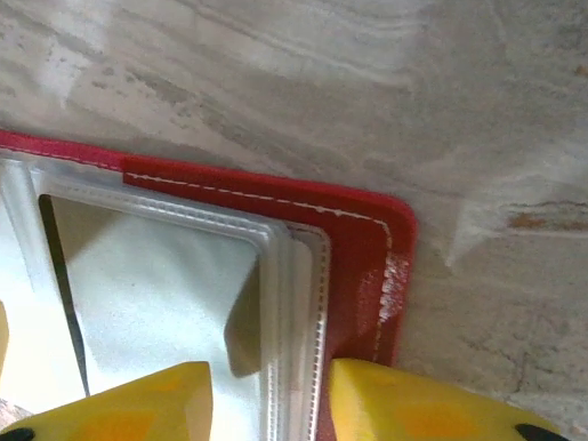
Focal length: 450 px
Which is the far one, the surface at x=421, y=400 or the silver-grey credit card near x=154, y=303?

The silver-grey credit card near x=154, y=303.

Tell me how much more distant the surface at x=316, y=437 is than the surface at x=144, y=34.

Around 0.020 metres.

What's the spatial distance between the surface at x=144, y=34 and the silver-grey credit card near x=154, y=303?

Around 0.055 metres.

